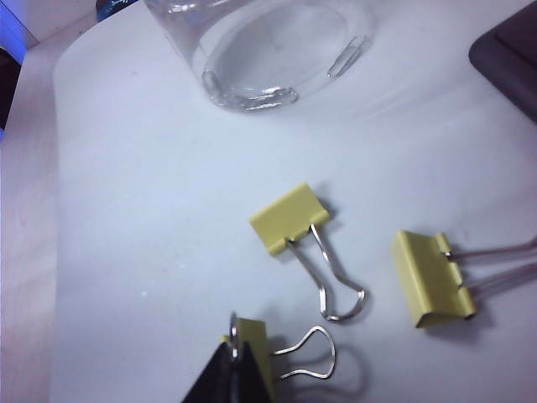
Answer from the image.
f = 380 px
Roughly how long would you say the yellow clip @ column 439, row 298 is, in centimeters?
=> Looks like 2.5 centimeters.
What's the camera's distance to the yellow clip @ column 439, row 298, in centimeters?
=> The yellow clip @ column 439, row 298 sits about 10.2 centimeters away.
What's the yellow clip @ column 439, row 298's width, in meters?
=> About 0.016 meters, judging by the image.
